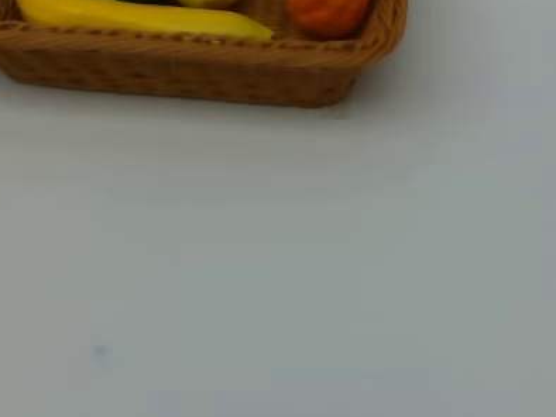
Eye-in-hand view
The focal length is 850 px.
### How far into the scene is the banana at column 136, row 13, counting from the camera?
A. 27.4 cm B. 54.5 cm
B. 54.5 cm

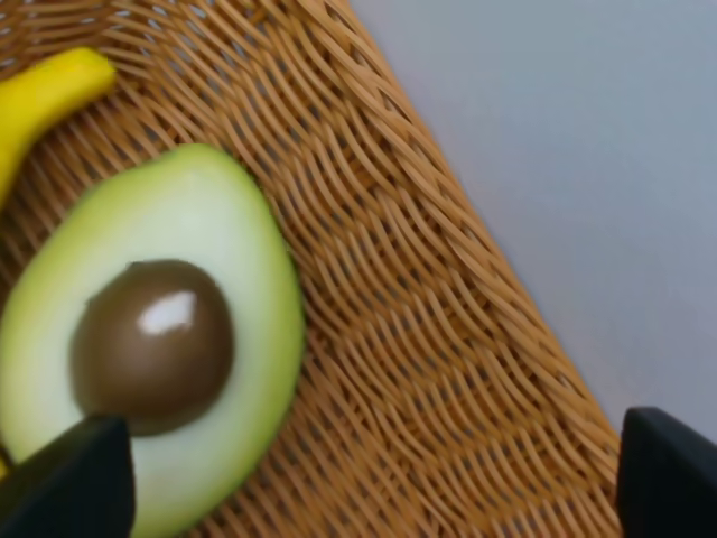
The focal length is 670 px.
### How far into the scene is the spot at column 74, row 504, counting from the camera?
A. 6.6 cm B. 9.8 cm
B. 9.8 cm

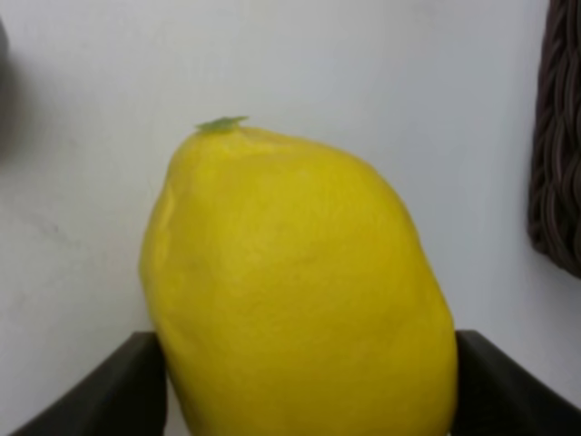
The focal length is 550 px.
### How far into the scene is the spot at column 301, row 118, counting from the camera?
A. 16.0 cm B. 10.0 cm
A. 16.0 cm

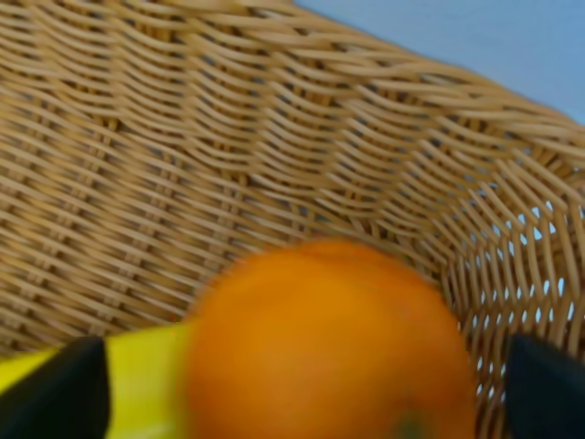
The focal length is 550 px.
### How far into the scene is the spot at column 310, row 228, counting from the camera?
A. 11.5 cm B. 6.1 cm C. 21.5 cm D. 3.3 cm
C. 21.5 cm

